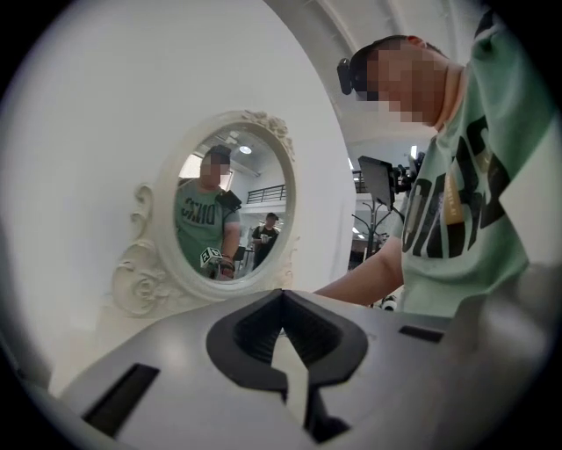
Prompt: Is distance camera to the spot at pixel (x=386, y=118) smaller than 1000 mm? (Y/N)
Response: N.

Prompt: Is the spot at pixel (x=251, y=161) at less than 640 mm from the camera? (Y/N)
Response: Y.

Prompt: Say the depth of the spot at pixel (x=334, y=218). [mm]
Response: It's roughly 1062 mm from the lens.

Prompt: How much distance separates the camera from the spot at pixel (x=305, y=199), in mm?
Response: Depth: 679 mm.

